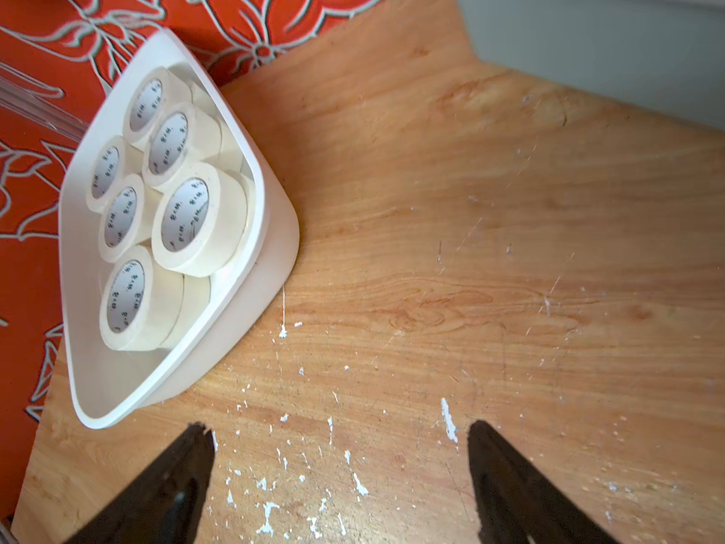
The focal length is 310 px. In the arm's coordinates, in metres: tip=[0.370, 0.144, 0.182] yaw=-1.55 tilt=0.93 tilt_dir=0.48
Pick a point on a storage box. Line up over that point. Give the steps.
Storage box: pixel (279, 236)
Going straight down, the gripper lands at: (450, 406)
Error right in the picture ≈ -0.126 m
Error up in the picture ≈ 0.134 m
Picture right, in the arm's axes = (cos(yaw), sin(yaw)) = (cos(-1.55), sin(-1.55)) = (0.021, -1.000)
Picture up, in the arm's axes = (-sin(yaw), cos(yaw)) = (1.000, 0.021)
Move = error right × picture right + error up × picture up = -0.126 × (0.021, -1.000) + 0.134 × (1.000, 0.021) = (0.131, 0.129) m
Goal = tip + move = (0.370, 0.144) + (0.131, 0.129) = (0.501, 0.273) m
Length of the move = √(0.131² + 0.129²) = 0.184 m
Lined up before moving (within 0.02 m)? 0.184 ≥ 0.02, so no
